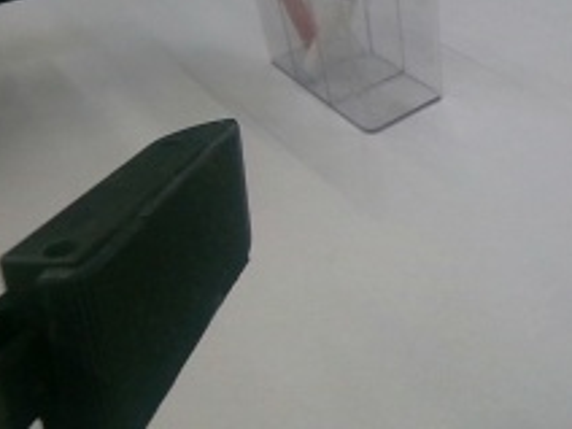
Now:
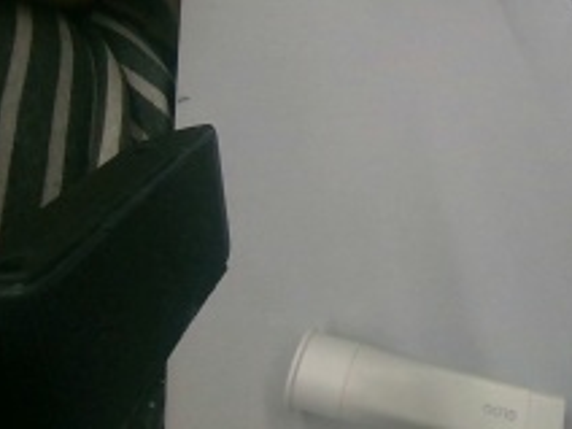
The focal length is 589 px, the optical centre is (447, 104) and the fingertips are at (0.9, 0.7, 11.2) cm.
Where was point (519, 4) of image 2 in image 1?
[310, 149]
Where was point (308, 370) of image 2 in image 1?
out of view
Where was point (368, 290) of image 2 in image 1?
out of view
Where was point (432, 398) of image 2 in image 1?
out of view
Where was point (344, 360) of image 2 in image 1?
out of view
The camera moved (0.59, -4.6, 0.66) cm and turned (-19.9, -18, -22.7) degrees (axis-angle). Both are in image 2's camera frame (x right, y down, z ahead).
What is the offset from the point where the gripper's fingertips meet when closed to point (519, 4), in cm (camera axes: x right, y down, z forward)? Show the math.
In image 1: (310, 149)
Lens distortion: small
Corrected for the turn = (310, 149) rotated by (19.9, 18, 22.7) degrees = (527, -76)
Disparity in y = -76 - 4 = -80 px
Pixels from centre = -76 - 104 = -180 px
Depth = (focal length * move down - pixels from centre * move ahead) / disparity = (589 * (-4.6) - (-180) * 0.66) / (-80) = (-2709.4 - (-118.8)) / (-80) = -2590.6 / (-80) = 32.4 cm
Right of the camera = (x - centre x) * depth / focal length = (519 - 447) * 32.4 / 589 = 4.0 cm
Down from the camera = (y - centre y) * depth / focal length = (4 - 104) * 32.4 / 589 = -5.5 cm
Offset = (right, down, depth) - fingertips = (4.0, -5.5, 32.4) - (0.9, 0.7, 11.2) = (3.1, -6.2, 21.2) cm
Between the fingers? no
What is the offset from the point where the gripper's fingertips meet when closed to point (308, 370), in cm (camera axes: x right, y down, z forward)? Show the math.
In image 1: out of view, so can't triangulate
Estimated depth: about 18.6 cm
Right of the camera = (x - centre x) * depth / focal length = (308 - 447) * 18.6 / 589 = -4.4 cm
Down from the camera = (y - centre y) * depth / focal length = (370 - 104) * 18.6 / 589 = 8.4 cm
Offset = (right, down, depth) - fingertips = (-4.4, 8.4, 18.6) - (0.9, 0.7, 11.2) = (-5.3, 7.7, 7.4) cm
Between the fingers? no
